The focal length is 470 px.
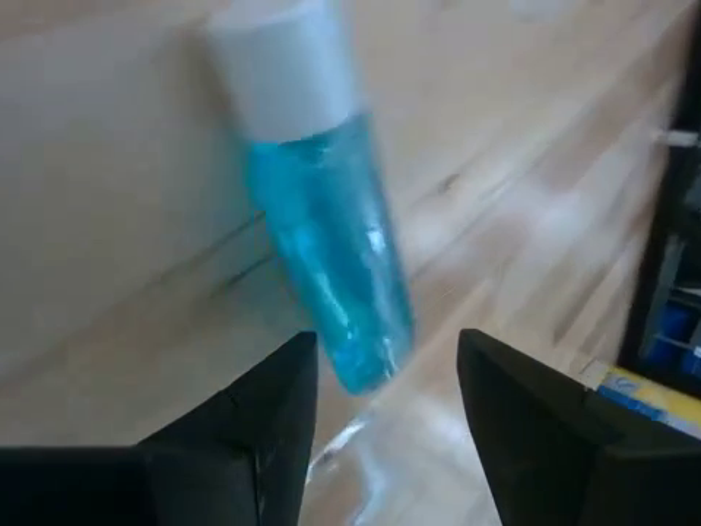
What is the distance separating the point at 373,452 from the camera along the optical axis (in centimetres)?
18.0

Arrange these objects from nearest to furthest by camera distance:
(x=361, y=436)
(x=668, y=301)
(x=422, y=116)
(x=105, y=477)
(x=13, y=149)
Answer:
(x=105, y=477) → (x=13, y=149) → (x=422, y=116) → (x=361, y=436) → (x=668, y=301)

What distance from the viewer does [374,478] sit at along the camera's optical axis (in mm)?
188

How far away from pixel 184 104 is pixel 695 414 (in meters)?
0.445

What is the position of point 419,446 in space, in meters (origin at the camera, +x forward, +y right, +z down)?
(0.210, 0.031, 0.082)

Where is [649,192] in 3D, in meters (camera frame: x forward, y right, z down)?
(0.399, 0.254, -0.060)

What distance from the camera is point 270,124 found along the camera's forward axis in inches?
3.54

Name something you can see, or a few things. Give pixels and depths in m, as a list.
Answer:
- blue tube [323, 263]: 0.103 m

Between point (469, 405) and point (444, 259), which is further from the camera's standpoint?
point (444, 259)

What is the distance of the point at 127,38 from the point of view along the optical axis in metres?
0.075

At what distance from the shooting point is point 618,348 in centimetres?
53.6

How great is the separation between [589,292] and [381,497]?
9.51 inches

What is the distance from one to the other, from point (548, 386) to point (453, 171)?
0.320 ft

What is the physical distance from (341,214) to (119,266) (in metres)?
0.044

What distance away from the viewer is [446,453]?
23.8 cm

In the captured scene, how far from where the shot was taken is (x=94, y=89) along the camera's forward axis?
7.4 centimetres

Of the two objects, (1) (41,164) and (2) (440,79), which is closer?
(1) (41,164)

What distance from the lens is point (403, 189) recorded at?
0.142 metres
